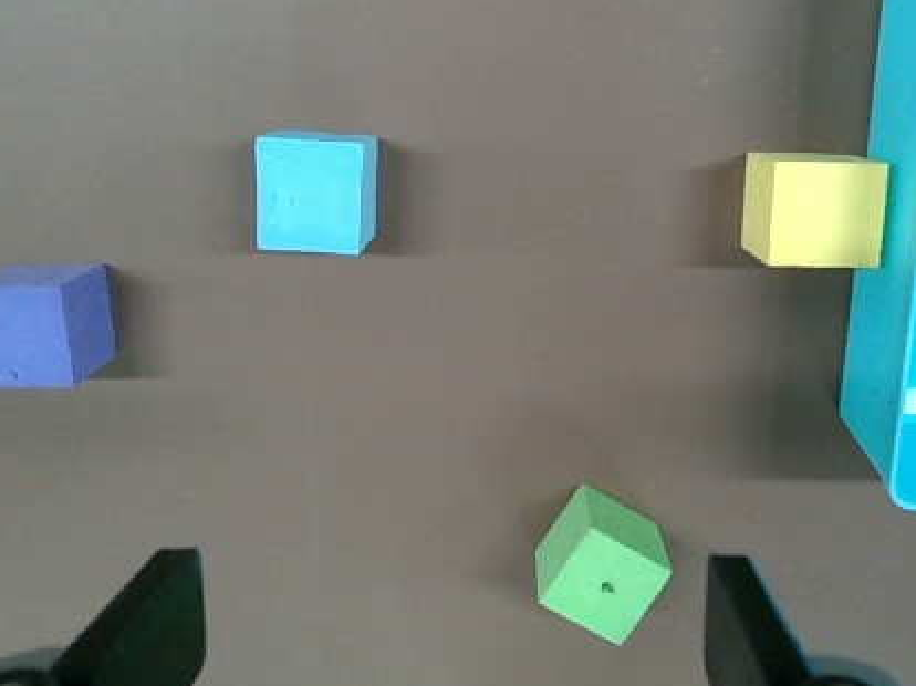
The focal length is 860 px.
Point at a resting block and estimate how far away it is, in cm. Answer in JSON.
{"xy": [605, 563], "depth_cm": 52.1}
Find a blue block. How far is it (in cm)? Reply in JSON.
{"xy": [315, 175], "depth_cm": 47.1}
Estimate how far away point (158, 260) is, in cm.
54.2
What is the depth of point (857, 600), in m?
0.600
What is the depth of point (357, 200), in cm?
47.5
